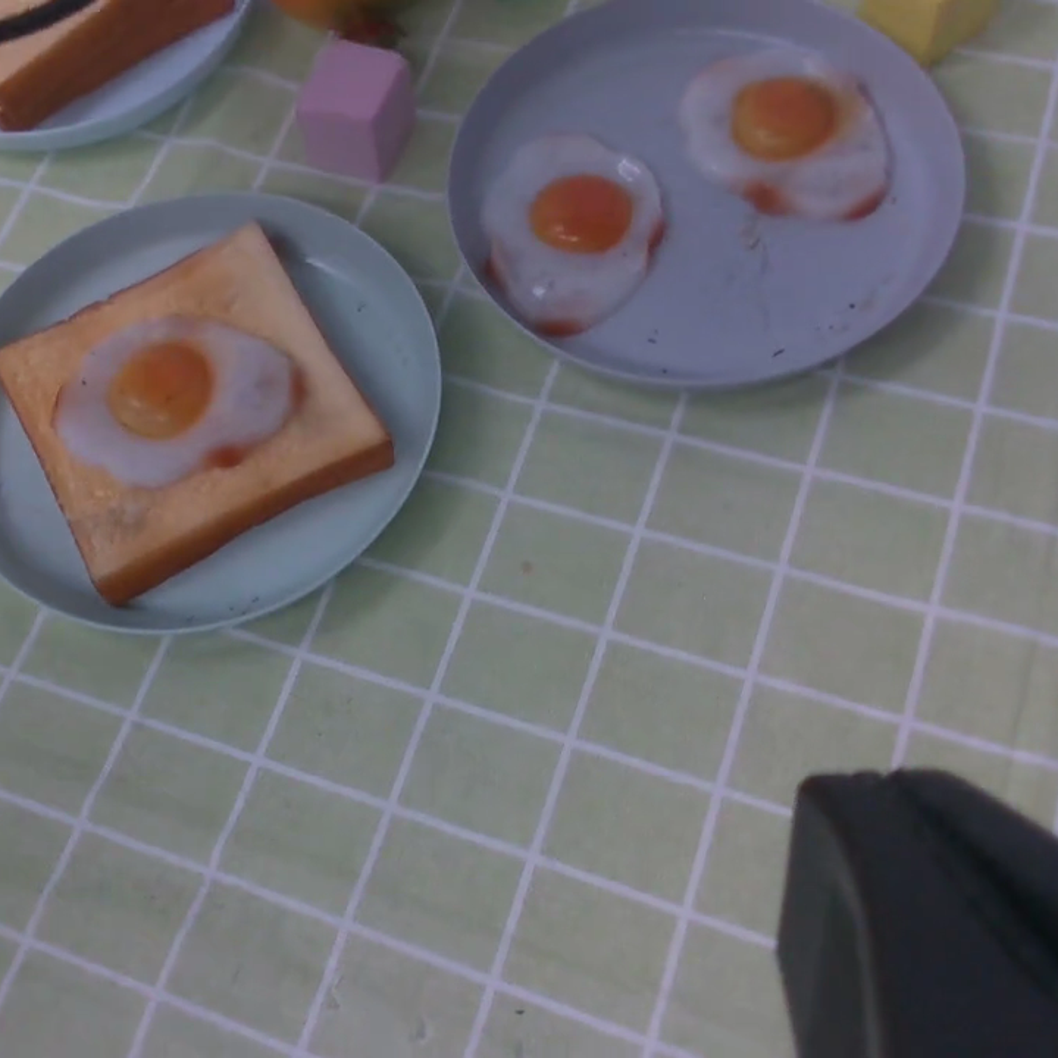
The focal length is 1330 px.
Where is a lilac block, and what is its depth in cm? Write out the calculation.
Position in the image: (359, 90)
Edge pixels: (301, 94), (413, 125)
Size in the image = √((413 − 301)² + (125 − 94)²) = 116 px
Actual size ≈ 4.8 cm
Depth = focal length × actual size / size in the image = 1330 × 4.8 / 116 = 55.0 cm
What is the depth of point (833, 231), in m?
0.496
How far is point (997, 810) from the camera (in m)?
0.101
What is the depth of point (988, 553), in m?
0.438
